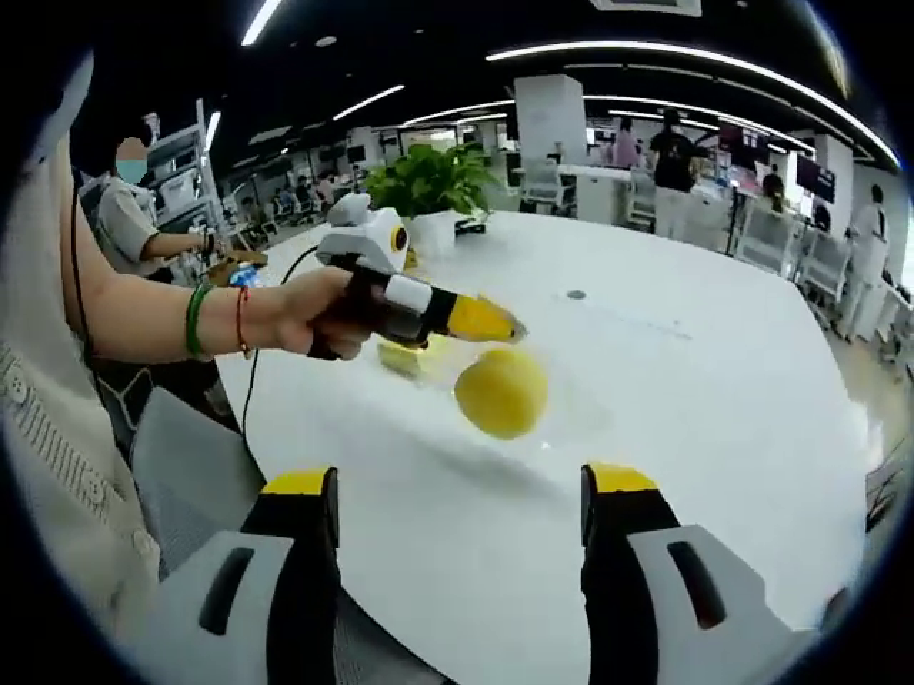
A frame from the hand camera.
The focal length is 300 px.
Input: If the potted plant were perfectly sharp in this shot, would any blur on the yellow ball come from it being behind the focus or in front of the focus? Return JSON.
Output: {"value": "in front of the focus"}
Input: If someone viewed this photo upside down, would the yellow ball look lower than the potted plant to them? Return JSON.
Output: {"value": "no"}
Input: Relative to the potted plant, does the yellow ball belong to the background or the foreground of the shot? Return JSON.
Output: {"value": "the foreground"}
